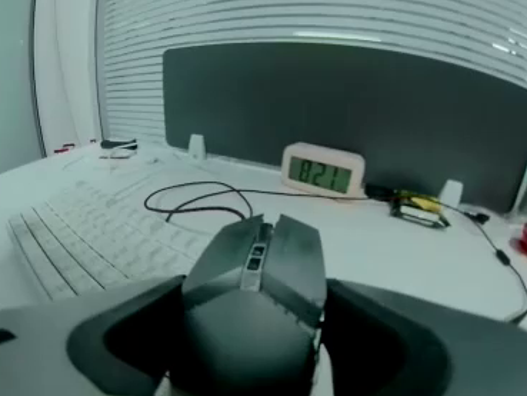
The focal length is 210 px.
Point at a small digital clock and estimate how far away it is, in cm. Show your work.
Location: (317, 170)
Edge pixels: (283, 162), (361, 178)
Size in pixels = √((361 - 283)² + (178 - 162)²) = 80 px
Actual size ≈ 13.3 cm
Depth = focal length × actual size / size in pixels = 210 × 13.3 / 80 = 34.9 cm
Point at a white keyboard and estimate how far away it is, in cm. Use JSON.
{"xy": [86, 240], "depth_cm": 19.0}
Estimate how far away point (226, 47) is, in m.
0.390
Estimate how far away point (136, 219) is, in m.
0.236
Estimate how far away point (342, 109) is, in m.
0.349
